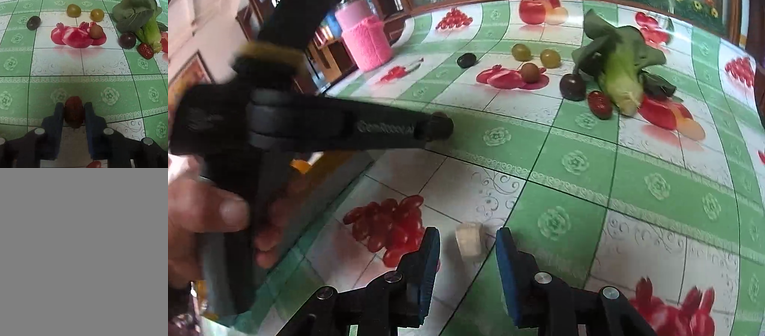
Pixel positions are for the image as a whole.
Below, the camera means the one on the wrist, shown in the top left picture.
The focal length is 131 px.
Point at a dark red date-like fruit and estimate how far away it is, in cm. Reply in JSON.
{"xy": [74, 114], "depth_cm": 11.3}
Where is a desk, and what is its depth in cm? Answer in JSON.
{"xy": [11, 62], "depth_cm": 16.6}
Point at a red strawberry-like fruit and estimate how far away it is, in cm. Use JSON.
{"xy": [146, 51], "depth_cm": 17.9}
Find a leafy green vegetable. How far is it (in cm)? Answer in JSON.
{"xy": [141, 17], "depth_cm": 16.6}
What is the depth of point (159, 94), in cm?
15.6
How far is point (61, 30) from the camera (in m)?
0.203
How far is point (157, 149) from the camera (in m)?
0.055
